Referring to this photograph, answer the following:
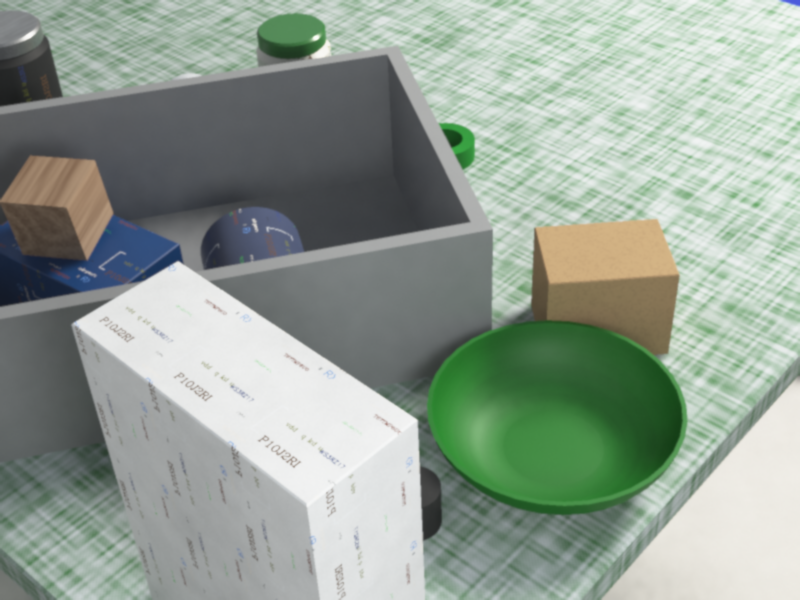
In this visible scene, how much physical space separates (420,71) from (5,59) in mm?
396

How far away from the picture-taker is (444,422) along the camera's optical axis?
0.762 meters

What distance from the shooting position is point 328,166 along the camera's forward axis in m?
0.998

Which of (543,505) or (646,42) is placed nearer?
(543,505)

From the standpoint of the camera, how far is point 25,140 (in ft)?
3.002

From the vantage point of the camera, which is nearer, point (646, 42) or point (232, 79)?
point (232, 79)

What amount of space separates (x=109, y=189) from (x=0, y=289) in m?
0.130

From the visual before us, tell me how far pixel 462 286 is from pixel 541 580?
201 millimetres

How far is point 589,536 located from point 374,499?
0.267 m

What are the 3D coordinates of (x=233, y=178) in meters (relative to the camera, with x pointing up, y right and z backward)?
(0.102, -0.139, -0.983)

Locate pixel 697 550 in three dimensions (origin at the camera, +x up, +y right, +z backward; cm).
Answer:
(-33.3, 39.6, -156.1)

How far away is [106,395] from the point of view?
0.559 m

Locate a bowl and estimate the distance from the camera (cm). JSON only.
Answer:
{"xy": [557, 416], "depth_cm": 79.0}

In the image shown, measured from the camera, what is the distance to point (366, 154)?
1000mm

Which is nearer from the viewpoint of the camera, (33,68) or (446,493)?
(446,493)

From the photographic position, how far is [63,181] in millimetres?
819

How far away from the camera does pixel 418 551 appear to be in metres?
0.542

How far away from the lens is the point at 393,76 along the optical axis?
93.6cm
